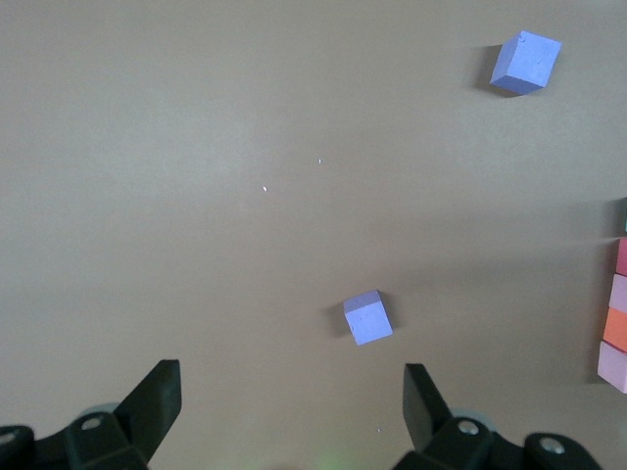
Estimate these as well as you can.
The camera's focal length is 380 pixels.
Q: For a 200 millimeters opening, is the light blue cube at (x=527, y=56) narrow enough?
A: Yes
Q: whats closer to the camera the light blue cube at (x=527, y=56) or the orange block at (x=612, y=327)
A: The light blue cube
